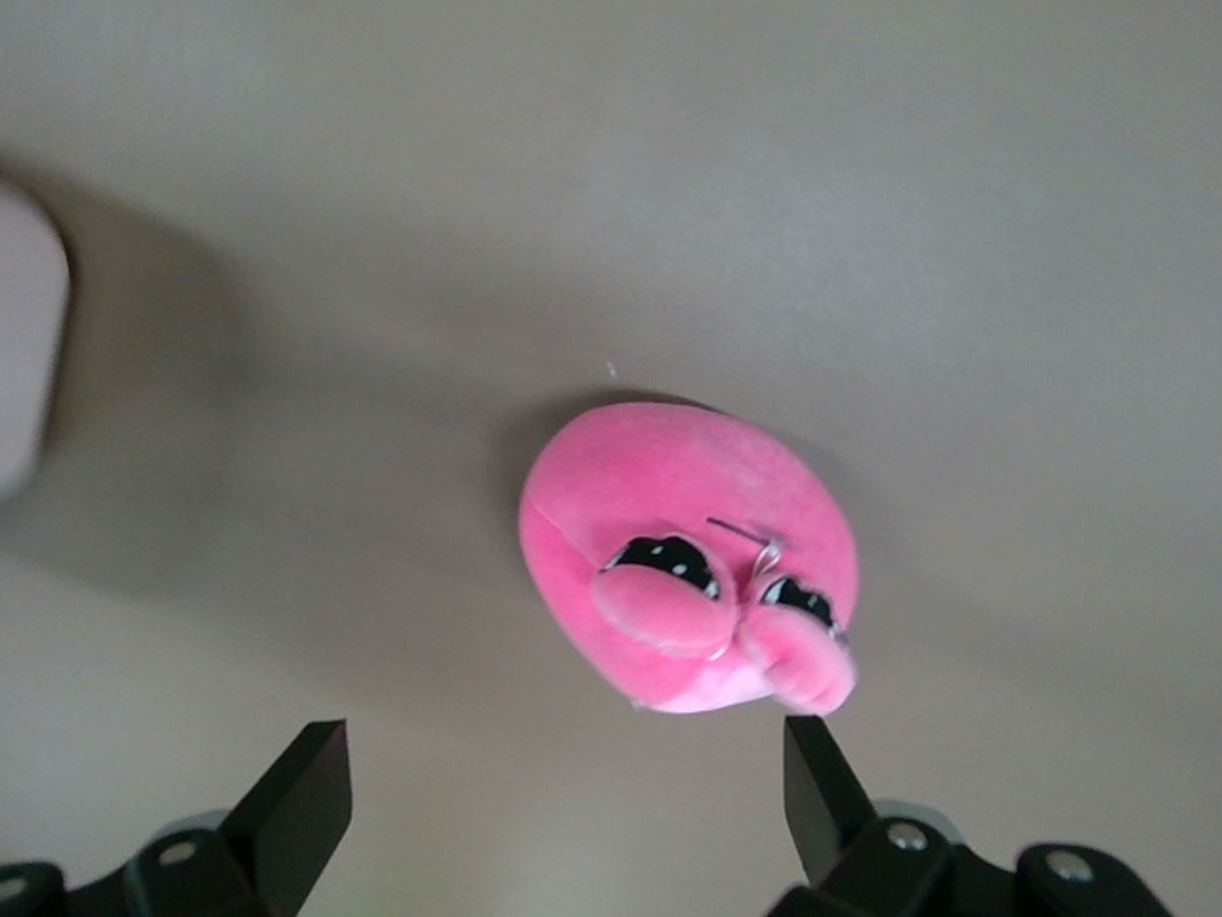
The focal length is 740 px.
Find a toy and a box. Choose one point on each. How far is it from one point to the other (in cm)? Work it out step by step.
Toy: pixel (678, 554), depth ≈ 30.8 cm
Box: pixel (23, 335), depth ≈ 41.0 cm
Gap across the image ≈ 37.5 cm
Depth gap = 41.0 - 30.8 = 10.2 cm
Straight-line distance = sqrt(gap across the image^2 + depth gap^2) = sqrt(37.5^2 + 10.2^2) = 38.9 cm
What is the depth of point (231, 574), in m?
0.497
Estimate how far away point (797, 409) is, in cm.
44.9
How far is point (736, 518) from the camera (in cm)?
34.3
